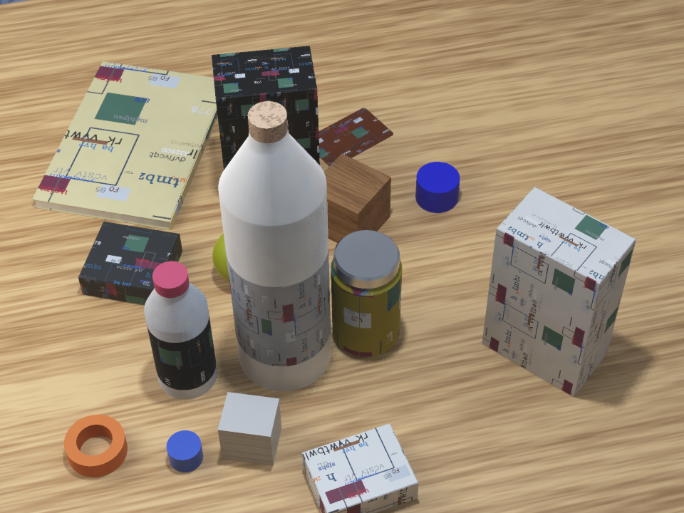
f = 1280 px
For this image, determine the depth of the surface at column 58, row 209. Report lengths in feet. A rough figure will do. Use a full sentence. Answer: The surface at column 58, row 209 has a depth from the camera of 4 ft.
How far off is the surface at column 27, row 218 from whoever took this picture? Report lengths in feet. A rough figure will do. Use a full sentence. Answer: The surface at column 27, row 218 appears at a camera distance of 4 ft.
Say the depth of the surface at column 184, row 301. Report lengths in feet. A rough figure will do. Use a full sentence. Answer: The camera sees the surface at column 184, row 301 at a depth of 4 ft.
